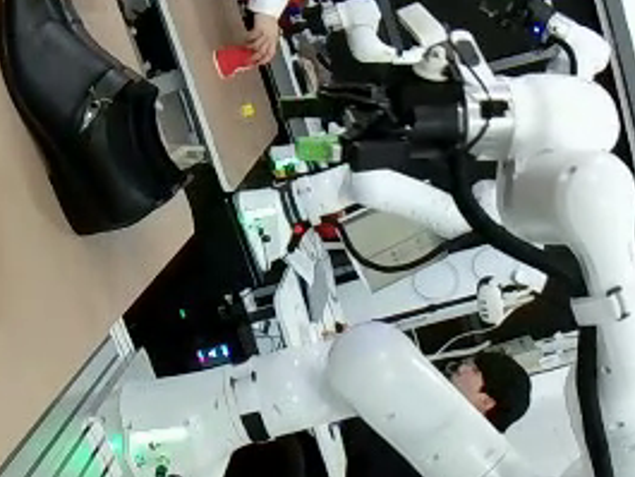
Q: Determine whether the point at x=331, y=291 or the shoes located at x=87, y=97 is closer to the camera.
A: The shoes located at x=87, y=97
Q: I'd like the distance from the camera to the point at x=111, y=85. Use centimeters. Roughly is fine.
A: 80 centimeters
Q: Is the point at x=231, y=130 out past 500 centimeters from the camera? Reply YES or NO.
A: NO
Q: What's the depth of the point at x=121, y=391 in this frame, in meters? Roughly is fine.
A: 1.10 meters
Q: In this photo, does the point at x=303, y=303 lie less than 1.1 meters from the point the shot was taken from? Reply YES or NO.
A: NO
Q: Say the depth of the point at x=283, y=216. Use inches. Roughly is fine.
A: 94 inches
